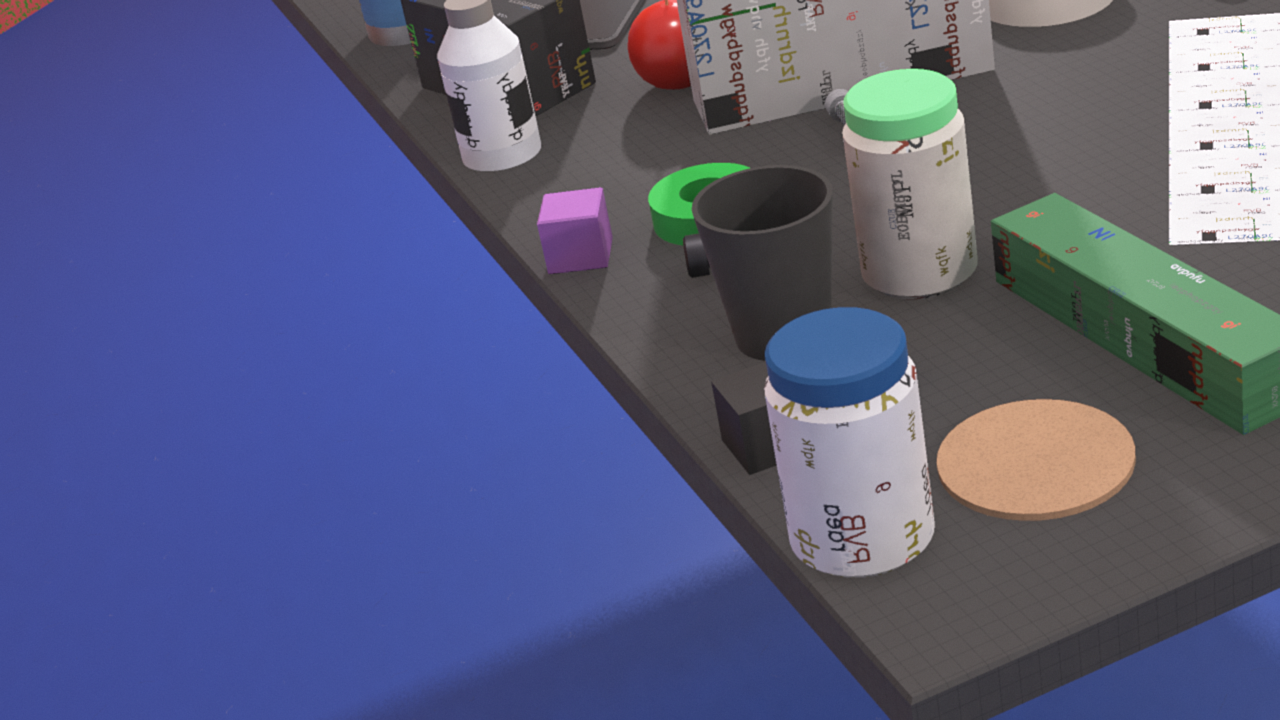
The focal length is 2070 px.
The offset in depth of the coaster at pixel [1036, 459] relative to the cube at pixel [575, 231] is -9 inches.
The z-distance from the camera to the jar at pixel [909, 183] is 43 inches.
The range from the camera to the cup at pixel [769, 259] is 42 inches.
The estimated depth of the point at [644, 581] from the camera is 81 inches.
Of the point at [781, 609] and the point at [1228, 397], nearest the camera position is the point at [1228, 397].
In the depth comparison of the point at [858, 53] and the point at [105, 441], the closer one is the point at [858, 53].
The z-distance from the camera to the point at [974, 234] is 45 inches.
